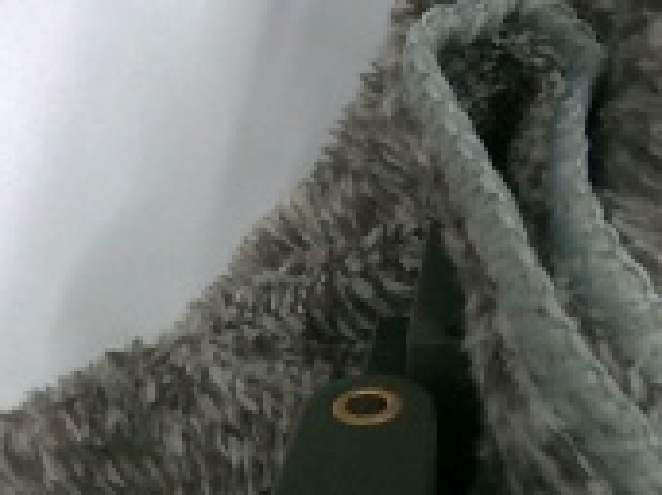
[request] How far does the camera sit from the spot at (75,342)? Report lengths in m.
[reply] Roughly 0.192 meters
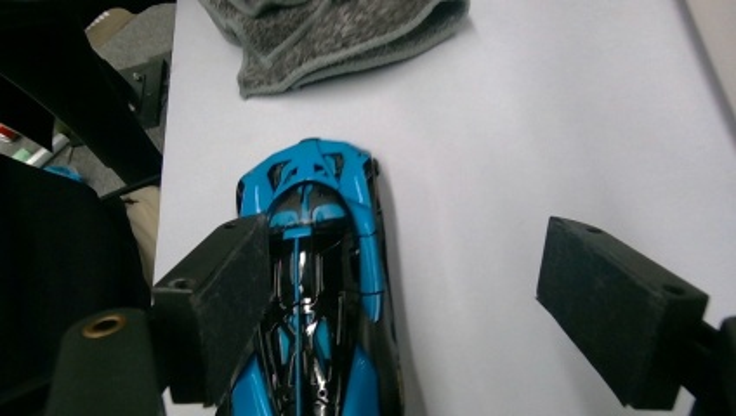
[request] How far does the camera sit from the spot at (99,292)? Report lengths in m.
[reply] Roughly 0.252 meters
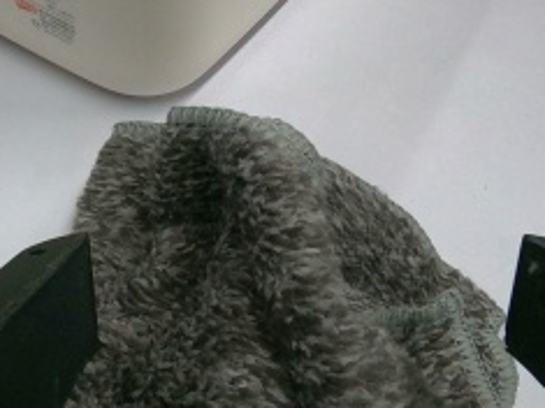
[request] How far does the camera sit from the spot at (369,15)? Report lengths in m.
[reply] Roughly 0.266 meters
